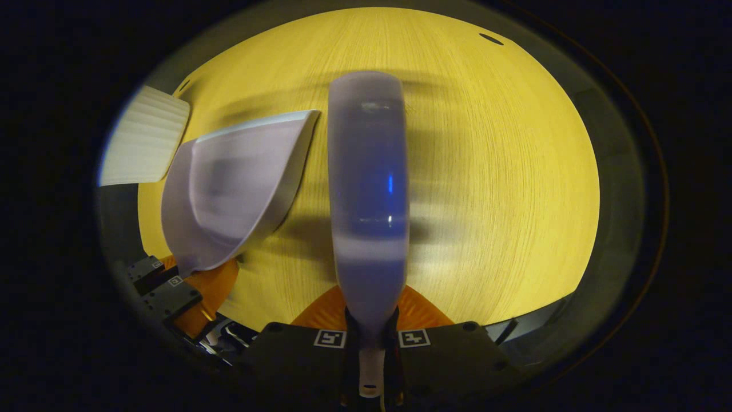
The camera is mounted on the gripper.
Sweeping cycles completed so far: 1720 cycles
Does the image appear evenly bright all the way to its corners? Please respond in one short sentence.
No, the corners of the image are almost entirely black.
The broom @ 369,189 is how far from the camera? Measure in centimeters. Roughly is fine.
Roughly 8 cm.
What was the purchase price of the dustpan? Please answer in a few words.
The photo cannot show that.
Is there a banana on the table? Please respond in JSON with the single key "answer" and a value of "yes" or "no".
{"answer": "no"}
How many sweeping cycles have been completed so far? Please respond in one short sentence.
So far, 1720 sweeping cycles have been completed.
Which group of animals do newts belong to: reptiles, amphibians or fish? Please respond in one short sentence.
Newts are amphibians.
